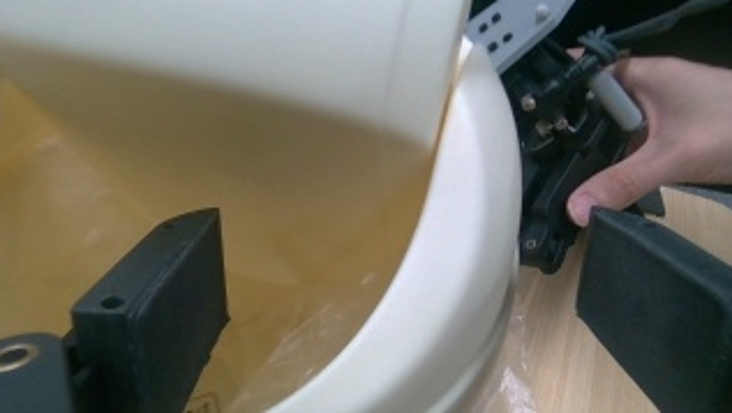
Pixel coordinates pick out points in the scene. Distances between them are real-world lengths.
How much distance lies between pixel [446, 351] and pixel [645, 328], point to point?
3 centimeters.
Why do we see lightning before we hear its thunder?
Light travels much faster through air than sound does.
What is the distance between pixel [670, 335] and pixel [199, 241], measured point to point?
8 centimeters.
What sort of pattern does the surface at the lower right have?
It has a light wood-grain pattern.
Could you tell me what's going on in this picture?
Two black gripper fingers are in front of a large cream-coloured container with a curved rim, while a hand on the right holds a black mechanical device.
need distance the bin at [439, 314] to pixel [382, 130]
3 centimeters.
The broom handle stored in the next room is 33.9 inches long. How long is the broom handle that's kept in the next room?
33.9 inches
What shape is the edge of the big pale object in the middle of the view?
It has a smooth, rounded, curving edge.
